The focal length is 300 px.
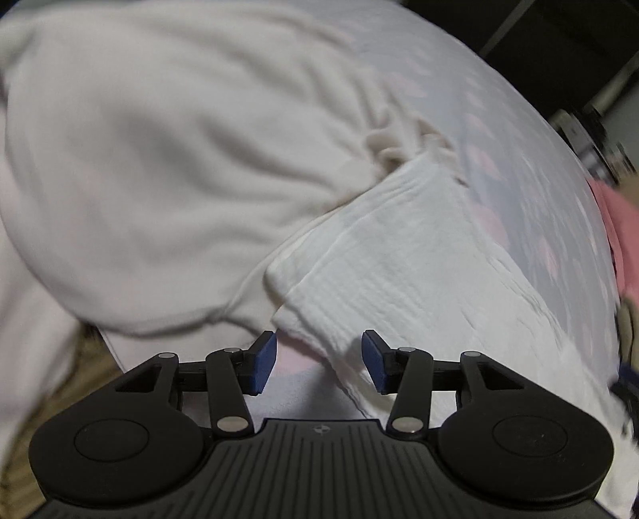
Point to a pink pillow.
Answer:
(623, 224)

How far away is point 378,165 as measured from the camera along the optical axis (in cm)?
22.0

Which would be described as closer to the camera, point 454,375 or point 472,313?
point 454,375

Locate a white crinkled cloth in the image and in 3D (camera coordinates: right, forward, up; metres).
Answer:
(407,264), at (0.065, 0.225, 0.004)

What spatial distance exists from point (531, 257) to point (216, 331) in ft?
1.376

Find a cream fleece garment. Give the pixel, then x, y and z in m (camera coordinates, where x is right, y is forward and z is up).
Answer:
(168,152), at (-0.081, 0.135, 0.062)

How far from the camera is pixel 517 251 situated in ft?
1.145

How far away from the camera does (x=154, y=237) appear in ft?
0.458

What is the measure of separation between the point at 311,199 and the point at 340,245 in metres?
0.034

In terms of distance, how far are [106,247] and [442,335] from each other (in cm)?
23.4

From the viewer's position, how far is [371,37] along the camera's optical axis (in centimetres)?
49.3

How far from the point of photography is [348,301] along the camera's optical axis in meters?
0.190

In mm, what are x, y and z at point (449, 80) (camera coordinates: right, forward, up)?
(290, 546, 434)

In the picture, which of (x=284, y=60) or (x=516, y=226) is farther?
(x=516, y=226)

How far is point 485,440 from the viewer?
0.050m

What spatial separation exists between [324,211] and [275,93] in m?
0.086

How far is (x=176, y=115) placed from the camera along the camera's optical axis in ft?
0.429

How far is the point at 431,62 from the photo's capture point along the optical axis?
1.833 feet

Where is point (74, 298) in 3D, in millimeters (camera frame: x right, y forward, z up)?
(-130, 117, -15)

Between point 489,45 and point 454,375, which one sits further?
point 489,45
